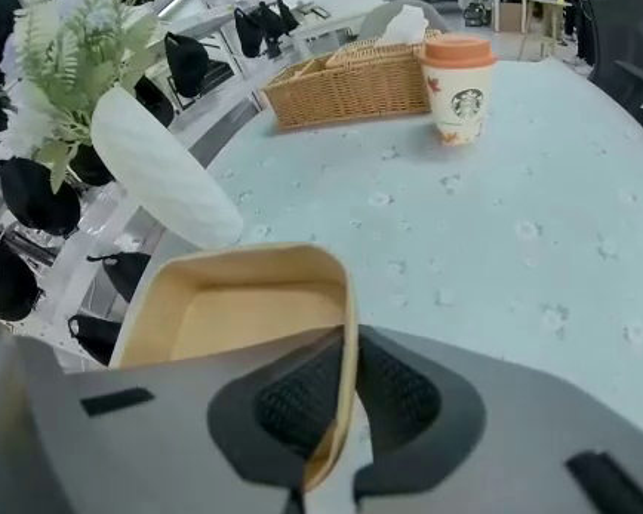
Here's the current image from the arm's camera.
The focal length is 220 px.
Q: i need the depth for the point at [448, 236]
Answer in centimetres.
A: about 18.1 centimetres
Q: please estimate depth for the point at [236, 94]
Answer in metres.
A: about 0.895 metres
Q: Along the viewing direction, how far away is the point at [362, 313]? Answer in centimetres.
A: about 18.2 centimetres
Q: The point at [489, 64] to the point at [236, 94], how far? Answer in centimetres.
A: about 113.6 centimetres
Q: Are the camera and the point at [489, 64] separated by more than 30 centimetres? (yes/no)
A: no
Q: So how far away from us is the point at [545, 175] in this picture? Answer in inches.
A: about 6.2 inches
